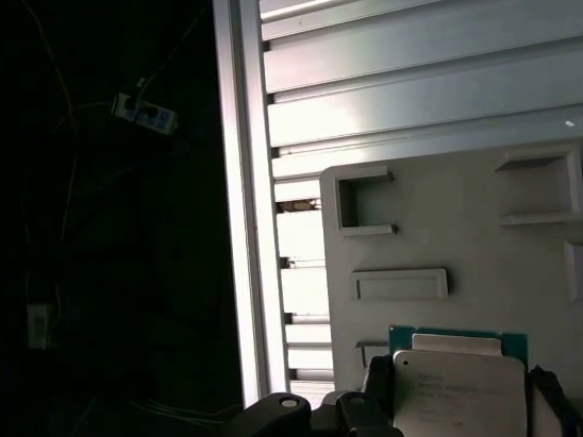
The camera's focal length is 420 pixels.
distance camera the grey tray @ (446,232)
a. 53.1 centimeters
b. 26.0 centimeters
b.
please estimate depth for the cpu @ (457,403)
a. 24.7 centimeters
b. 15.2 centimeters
b.
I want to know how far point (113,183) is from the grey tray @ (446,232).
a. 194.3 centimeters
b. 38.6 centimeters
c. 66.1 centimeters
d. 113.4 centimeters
d.
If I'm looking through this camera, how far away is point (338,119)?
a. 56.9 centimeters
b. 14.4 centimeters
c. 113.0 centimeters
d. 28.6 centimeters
d.
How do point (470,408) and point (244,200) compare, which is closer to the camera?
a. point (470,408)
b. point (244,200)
a.
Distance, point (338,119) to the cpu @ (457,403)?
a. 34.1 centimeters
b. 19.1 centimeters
b.
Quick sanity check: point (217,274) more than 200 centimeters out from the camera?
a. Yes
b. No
b.
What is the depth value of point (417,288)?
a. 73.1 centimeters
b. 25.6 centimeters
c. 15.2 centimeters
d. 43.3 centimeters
b.
